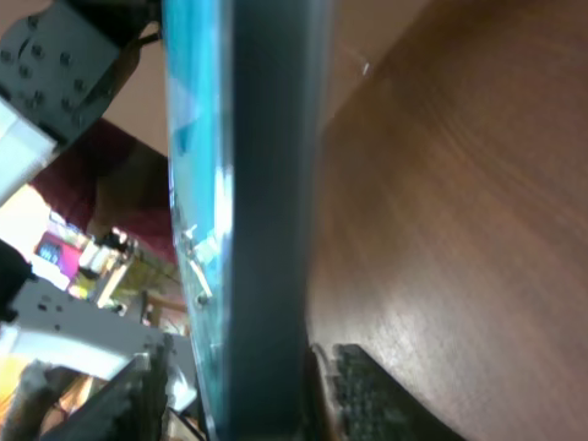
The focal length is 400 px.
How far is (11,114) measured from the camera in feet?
0.688

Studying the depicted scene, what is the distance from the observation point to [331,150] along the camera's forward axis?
804 mm

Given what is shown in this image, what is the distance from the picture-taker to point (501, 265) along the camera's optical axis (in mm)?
398

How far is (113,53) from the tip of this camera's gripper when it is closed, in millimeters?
181

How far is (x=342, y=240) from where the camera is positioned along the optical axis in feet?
2.048

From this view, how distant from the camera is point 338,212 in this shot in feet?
2.203

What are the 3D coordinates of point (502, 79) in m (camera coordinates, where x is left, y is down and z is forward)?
(-0.258, -0.176, 0.520)

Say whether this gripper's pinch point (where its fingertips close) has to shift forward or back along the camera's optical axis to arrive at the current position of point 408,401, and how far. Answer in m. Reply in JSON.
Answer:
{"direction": "back", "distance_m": 0.027}

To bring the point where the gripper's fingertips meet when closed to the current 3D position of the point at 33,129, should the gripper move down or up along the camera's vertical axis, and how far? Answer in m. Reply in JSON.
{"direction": "up", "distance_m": 0.088}

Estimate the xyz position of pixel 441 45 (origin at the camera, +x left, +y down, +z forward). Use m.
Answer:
(-0.237, -0.283, 0.669)

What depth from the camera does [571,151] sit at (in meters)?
0.401

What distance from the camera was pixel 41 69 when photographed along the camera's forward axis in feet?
0.649

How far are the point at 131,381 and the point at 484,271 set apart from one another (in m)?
0.402

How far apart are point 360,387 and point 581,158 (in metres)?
0.410

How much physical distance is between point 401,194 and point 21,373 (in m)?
1.528

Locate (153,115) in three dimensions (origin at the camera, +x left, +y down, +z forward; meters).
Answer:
(0.286, -0.214, 0.784)

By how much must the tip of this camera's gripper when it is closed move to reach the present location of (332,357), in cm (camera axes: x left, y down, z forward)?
(-5.9, 14.1, 42.4)

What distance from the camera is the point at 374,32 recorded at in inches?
31.07

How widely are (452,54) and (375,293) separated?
39.1 centimetres

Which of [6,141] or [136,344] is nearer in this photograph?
[6,141]

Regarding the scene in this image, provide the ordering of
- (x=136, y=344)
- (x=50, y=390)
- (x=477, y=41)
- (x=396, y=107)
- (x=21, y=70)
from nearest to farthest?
1. (x=21, y=70)
2. (x=136, y=344)
3. (x=477, y=41)
4. (x=396, y=107)
5. (x=50, y=390)

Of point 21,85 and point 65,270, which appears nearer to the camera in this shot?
point 21,85

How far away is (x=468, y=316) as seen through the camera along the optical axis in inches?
15.71

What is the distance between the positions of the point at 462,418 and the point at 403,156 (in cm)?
36.3

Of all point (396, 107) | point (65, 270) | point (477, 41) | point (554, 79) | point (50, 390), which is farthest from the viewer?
point (65, 270)

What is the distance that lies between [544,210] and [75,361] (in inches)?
17.97

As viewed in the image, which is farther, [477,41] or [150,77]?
[150,77]
